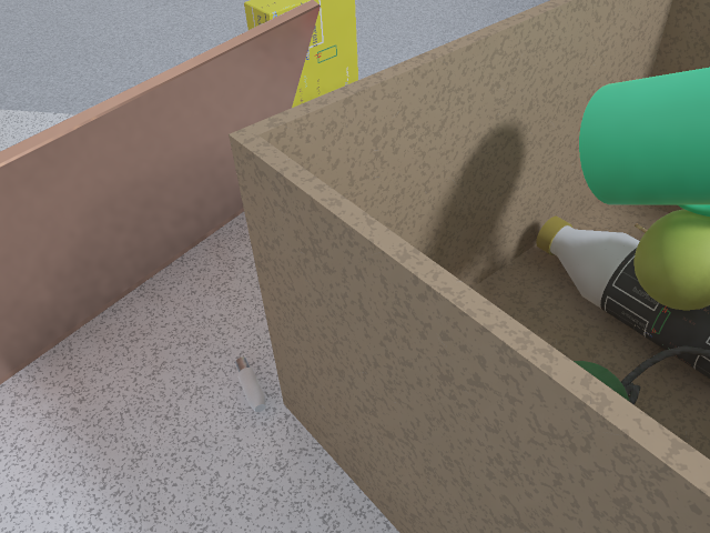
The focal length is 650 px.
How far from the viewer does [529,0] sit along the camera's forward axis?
2672 millimetres

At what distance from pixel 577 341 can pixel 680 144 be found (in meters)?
0.20

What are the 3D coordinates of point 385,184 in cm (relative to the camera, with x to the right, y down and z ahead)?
(1.9, -4.9, 39.0)

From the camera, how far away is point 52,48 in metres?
2.50

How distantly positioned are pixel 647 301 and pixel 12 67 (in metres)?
2.54

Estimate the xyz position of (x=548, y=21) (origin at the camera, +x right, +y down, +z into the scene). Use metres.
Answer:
(0.124, -0.157, 0.410)

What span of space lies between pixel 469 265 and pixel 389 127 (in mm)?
179

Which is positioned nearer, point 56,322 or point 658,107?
point 658,107

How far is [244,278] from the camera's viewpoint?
0.56 meters

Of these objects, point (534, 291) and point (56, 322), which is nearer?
point (56, 322)

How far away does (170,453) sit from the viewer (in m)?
0.44

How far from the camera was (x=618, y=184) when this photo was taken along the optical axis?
35.7cm

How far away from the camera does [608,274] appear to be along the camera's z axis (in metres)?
0.47

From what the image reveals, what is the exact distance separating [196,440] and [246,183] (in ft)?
0.68

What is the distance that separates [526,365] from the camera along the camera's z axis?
0.20m

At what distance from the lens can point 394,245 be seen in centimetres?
24.6

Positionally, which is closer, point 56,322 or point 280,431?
point 280,431
